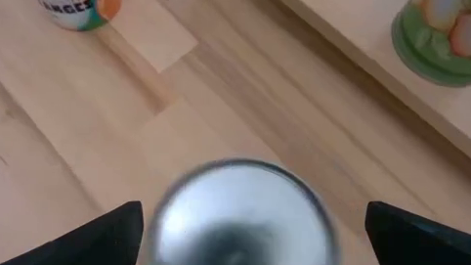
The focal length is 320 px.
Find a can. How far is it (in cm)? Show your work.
Pixel: (80, 3)
Endpoints: (42, 5), (119, 5)
Size in pixels = 119 - 42 = 77 px
True size ~ 5.6 cm
Distance = focal length * true size / size in pixels = 320 * 5.6 / 77 = 23.3 cm
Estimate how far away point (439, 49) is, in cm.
17.6
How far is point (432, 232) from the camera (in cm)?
8.0
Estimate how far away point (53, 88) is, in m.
0.241
